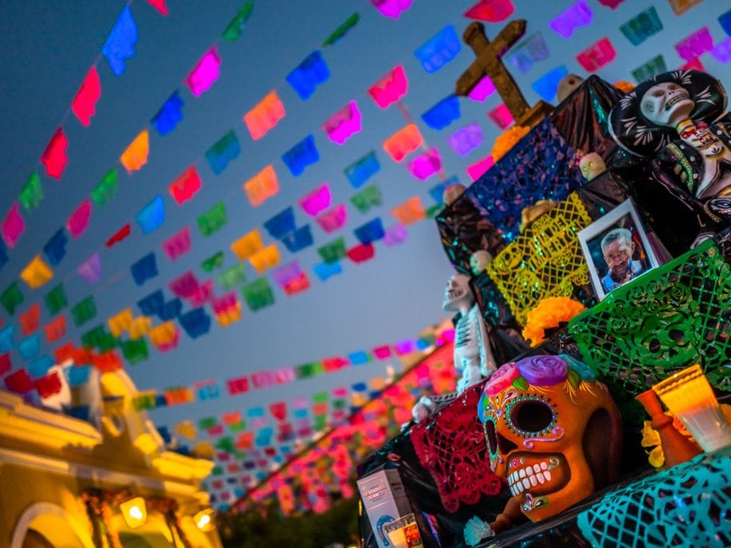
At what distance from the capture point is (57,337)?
7.73 m

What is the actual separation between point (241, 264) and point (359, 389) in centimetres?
503

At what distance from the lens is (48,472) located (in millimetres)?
7286

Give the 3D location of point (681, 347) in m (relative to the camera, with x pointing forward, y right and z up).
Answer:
(2.38, 1.21, -0.28)

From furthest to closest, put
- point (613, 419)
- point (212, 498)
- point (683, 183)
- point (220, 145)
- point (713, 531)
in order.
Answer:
point (212, 498) > point (220, 145) > point (683, 183) > point (613, 419) > point (713, 531)

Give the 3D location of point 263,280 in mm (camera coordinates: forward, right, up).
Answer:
(8154, -1322, -78)

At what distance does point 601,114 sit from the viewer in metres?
3.74

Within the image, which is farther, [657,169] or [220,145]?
[220,145]

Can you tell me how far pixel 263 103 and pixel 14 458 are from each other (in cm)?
460

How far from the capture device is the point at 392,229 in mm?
8825

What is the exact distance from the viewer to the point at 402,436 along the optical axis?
3.64 m

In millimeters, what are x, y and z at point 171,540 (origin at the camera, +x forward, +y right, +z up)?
(9788, -3009, -4141)

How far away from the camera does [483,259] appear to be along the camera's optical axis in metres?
4.36

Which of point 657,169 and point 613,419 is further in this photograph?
point 657,169

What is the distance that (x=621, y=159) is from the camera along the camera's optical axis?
357 cm

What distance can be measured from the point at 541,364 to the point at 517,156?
2.10 meters

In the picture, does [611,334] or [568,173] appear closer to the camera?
[611,334]

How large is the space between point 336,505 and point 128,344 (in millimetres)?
9556

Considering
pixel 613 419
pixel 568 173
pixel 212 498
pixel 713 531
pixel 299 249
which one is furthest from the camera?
pixel 212 498

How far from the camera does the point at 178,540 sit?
997 centimetres

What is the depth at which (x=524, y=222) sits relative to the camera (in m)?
3.83

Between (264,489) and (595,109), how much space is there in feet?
48.2

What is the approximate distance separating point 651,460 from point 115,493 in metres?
7.91
